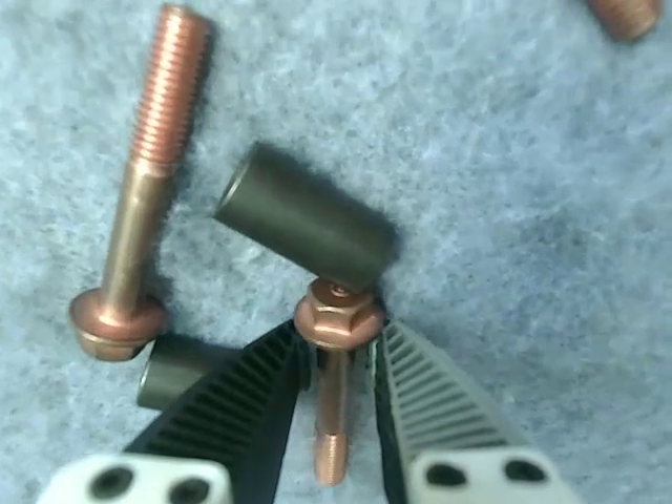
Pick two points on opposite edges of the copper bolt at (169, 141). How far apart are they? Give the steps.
Actual size ≈ 7.4 cm
Edges: (103, 359), (206, 21)
Size in pixels = √((206 - 103)² + (359 - 21)²) = 353 px
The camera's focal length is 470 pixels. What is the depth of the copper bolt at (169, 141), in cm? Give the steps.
Depth = focal length × actual size / size in pixels = 470 × 7.4 / 353 = 9.9 cm
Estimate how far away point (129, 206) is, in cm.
9.4
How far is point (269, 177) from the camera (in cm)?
8.9
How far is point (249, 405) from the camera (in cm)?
9.4
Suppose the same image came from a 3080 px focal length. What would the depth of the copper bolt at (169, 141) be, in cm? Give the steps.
Depth = focal length × actual size / size in pixels = 3080 × 7.4 / 353 = 64.6 cm
